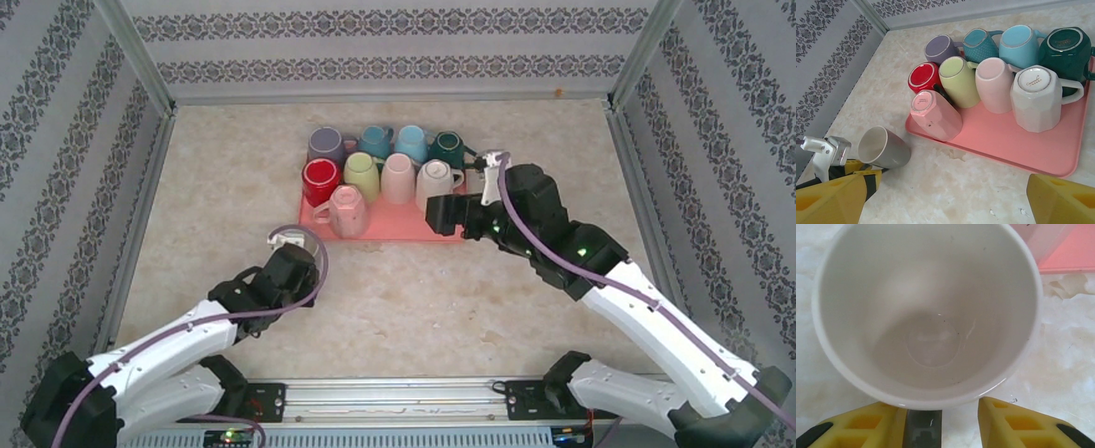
**Question:** How far to the side of the end effector does the pink tray seen at column 1057, row 158 lie?
**Answer:** right by 19.1 cm

**Question:** Distance the end effector must still advance to draw level with the pink tray seen at column 1057, row 158?
**Answer:** around 17.6 cm

